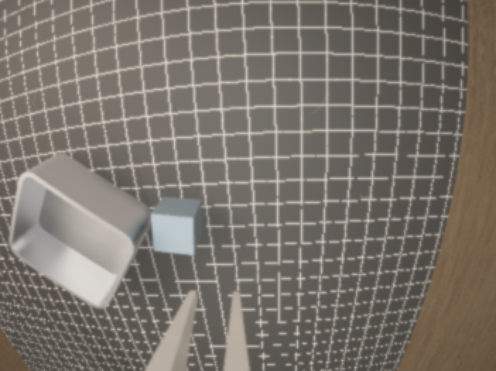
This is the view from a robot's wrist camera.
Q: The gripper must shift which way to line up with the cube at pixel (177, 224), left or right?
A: left
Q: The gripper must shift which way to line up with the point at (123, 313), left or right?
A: left
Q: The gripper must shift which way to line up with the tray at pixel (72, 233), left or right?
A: left
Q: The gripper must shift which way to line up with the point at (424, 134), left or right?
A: right
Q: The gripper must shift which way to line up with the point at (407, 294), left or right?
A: right
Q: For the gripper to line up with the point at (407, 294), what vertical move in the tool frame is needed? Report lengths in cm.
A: down: 12.3 cm
